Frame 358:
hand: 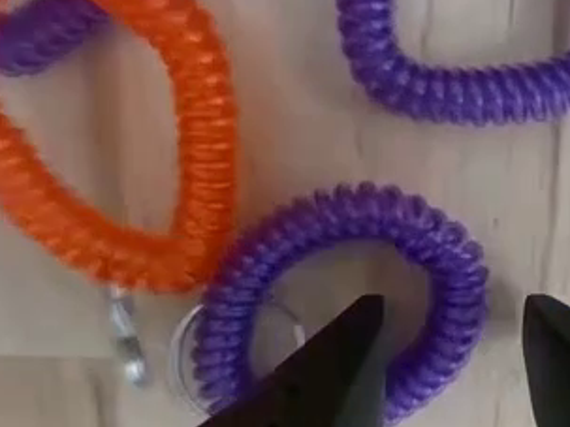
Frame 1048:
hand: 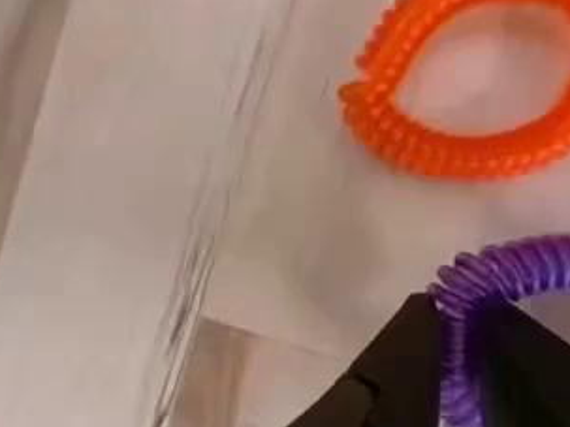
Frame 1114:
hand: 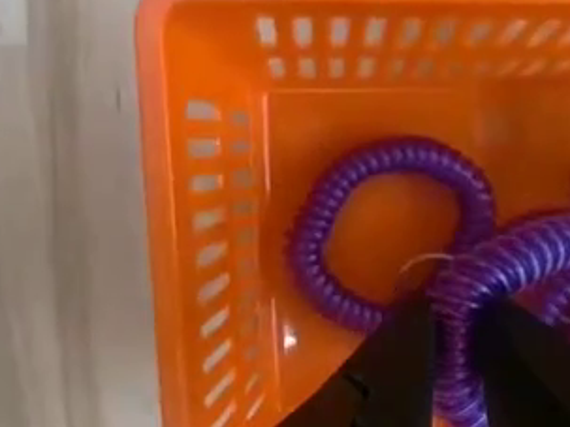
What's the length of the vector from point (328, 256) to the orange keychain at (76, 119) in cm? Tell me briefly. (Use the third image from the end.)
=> I get 5.1 centimetres.
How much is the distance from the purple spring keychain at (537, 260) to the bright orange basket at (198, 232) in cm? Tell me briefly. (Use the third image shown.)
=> About 6.3 centimetres, straight-line.
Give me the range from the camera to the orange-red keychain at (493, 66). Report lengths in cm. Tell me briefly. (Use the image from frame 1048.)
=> 11.7 centimetres or so.
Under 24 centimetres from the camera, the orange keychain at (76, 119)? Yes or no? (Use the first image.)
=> Yes
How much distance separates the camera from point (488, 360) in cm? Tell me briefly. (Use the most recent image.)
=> Close to 9.0 centimetres.
